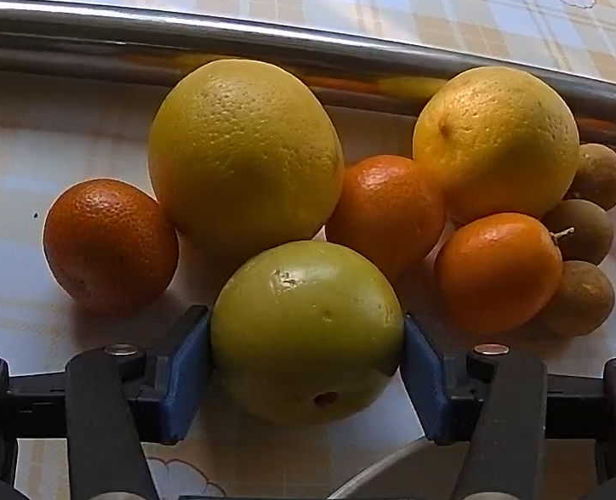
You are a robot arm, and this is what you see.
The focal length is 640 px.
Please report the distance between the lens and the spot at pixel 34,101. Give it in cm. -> 21.5
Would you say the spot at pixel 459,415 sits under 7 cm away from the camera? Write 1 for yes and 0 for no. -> 0
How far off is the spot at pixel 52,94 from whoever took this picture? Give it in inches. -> 8.6
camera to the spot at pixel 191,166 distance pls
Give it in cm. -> 16.2
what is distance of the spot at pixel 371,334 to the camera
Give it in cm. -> 13.1
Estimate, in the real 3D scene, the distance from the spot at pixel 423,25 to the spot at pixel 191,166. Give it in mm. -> 179
